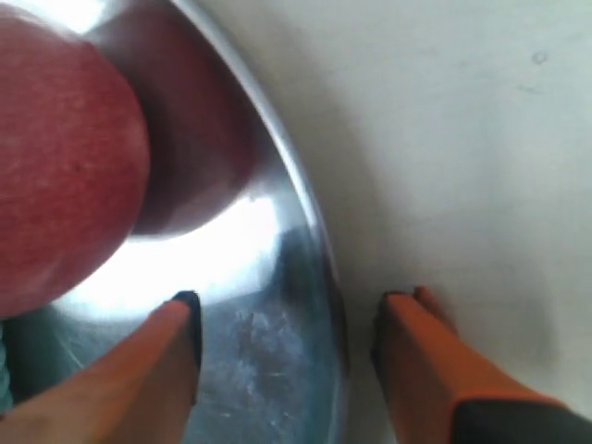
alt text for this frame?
Gripper fingers straddle the rim of a shiny metal dish with a round red item in it.
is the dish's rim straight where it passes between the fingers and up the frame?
No, the rim is curved.
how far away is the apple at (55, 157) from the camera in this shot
~9.9 cm
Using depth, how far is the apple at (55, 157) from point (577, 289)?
~12.0 cm
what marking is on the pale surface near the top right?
a tiny dark ring
